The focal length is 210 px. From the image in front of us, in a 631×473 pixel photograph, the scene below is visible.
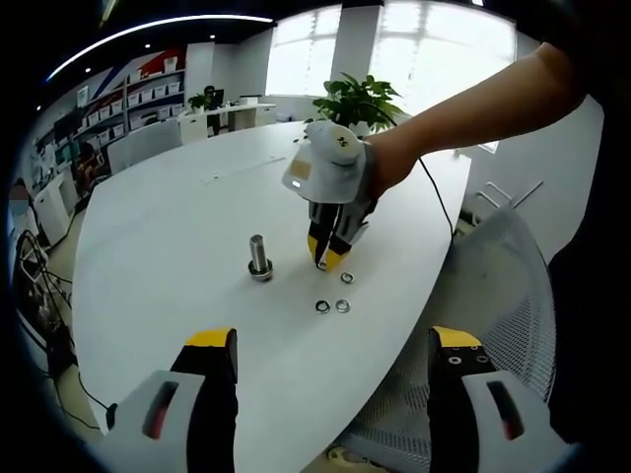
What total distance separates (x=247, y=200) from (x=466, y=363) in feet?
1.51

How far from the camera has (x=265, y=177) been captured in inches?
21.05

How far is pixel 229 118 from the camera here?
2.43 metres

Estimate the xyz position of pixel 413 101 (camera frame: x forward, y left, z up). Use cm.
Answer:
(211.3, -116.6, 185.2)

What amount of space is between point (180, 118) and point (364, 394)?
8.773 feet

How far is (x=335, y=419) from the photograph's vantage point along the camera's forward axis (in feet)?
0.50

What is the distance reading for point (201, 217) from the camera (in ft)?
1.22

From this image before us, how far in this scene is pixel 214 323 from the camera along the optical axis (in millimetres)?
216

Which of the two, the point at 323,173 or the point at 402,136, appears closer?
the point at 323,173

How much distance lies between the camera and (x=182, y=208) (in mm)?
391

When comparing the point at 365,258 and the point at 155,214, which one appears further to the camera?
the point at 155,214

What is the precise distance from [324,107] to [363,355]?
93.2 centimetres

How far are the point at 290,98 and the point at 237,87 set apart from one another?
1743 millimetres

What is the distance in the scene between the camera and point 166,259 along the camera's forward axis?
0.28 m

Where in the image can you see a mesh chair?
(498, 286)

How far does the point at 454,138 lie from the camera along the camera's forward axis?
186 mm

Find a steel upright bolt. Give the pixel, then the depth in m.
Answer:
(258, 259), 0.257 m

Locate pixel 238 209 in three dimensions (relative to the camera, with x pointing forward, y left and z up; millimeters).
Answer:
(404, 180, 67)

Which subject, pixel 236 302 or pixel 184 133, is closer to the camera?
pixel 236 302
